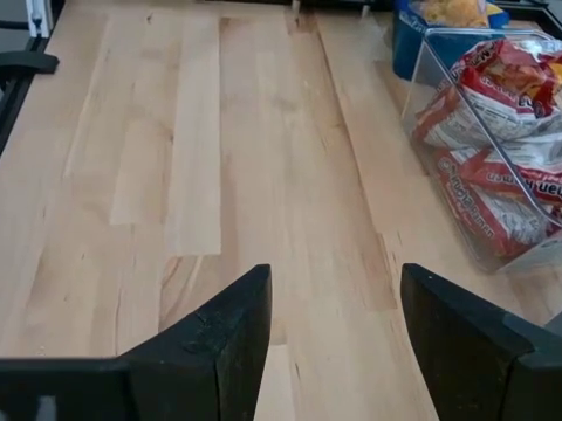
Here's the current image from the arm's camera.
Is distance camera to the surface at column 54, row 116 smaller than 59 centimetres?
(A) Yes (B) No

(A) Yes

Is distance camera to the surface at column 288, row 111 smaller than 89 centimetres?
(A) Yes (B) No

(A) Yes

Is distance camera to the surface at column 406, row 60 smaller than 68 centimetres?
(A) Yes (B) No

(A) Yes

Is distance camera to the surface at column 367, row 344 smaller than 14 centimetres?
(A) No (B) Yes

(A) No

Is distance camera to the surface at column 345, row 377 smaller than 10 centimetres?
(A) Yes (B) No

(B) No

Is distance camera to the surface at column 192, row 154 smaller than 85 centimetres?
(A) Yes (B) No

(A) Yes

